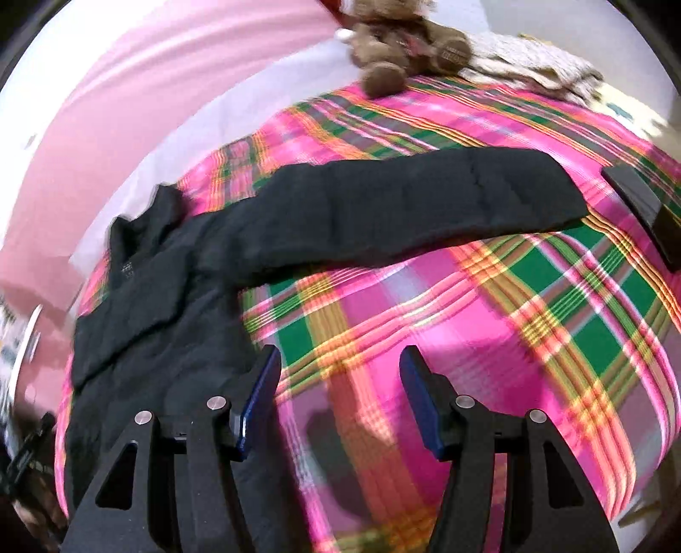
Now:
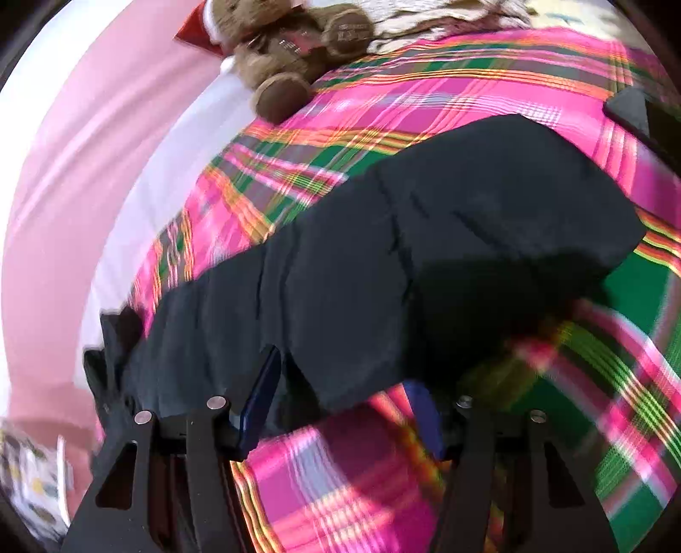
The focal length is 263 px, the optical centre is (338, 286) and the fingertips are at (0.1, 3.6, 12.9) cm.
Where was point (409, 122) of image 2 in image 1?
[485, 137]
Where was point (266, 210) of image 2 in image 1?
[367, 150]
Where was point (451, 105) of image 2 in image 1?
[514, 138]
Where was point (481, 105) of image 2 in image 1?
[531, 144]
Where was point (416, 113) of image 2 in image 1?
[491, 133]
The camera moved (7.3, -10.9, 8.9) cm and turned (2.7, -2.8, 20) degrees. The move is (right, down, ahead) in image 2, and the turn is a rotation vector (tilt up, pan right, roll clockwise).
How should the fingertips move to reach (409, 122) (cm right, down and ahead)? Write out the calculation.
In image 1: (485, 137)
Lens distortion: too large to triangulate
Estimated depth ≈ 19.4 cm
Right of the camera ≈ 6.3 cm
Down from the camera ≈ -14.6 cm
From the fingertips = (right, down, depth) - fingertips = (6.3, -14.6, 19.4) - (0.1, 3.6, 12.9) = (6.2, -18.2, 6.5) cm
Between the fingers? no
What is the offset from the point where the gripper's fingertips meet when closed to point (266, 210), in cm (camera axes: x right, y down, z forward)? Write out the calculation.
In image 1: (367, 150)
Lens distortion: significant, but it mostly cancels in the depth
Corrected for the turn = (367, 150) rotated by (-2.7, 2.8, -20) degrees = (334, 161)
Disparity in x = 334 - 266 = 68 px
Pixels from centre = 334 - 338 = -4 px
Depth = (focal length · move right - pixels from centre · move ahead) / disparity = (263 · 7.3 - (-4) · 8.9) / 68 = (1919.9 - (-35.6)) / 68 = 1955.5 / 68 = 28.8 cm
Right of the camera ≈ -8.3 cm
Down from the camera ≈ -8.8 cm
From the fingertips = (right, down, depth) - fingertips = (-8.3, -8.8, 28.8) - (0.1, 3.6, 12.9) = (-8.4, -12.4, 15.9) cm
Between the fingers? no
